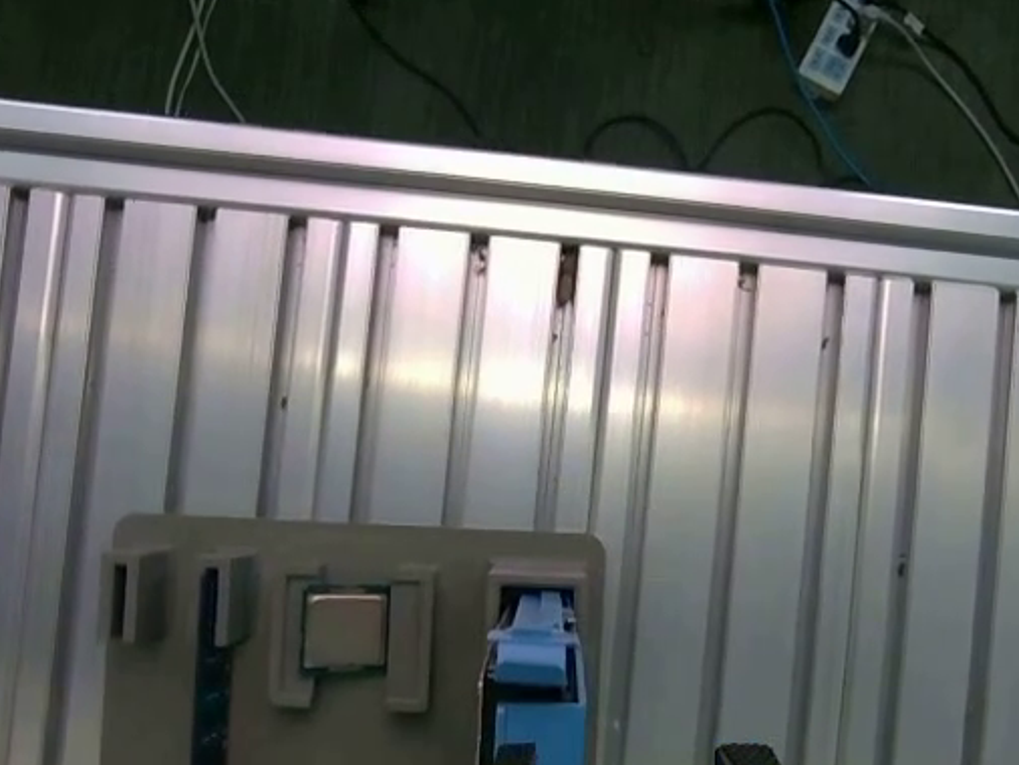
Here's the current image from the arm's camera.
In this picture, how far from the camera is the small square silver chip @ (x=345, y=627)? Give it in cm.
around 32.6 cm
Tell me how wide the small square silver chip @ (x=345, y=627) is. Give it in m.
around 0.032 m
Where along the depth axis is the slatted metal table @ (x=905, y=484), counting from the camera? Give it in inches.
around 14.2 in
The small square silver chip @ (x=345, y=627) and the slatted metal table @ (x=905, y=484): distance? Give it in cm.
around 25.2 cm
